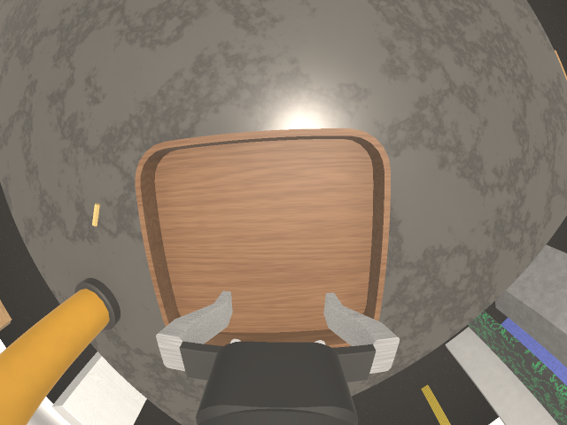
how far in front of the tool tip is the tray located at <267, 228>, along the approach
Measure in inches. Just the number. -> 5.2
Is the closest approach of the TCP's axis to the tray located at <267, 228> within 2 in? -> yes
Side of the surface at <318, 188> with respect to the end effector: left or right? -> right
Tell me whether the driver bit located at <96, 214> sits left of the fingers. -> yes
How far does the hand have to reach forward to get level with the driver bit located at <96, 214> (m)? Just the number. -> 0.129
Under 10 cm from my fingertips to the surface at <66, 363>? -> no
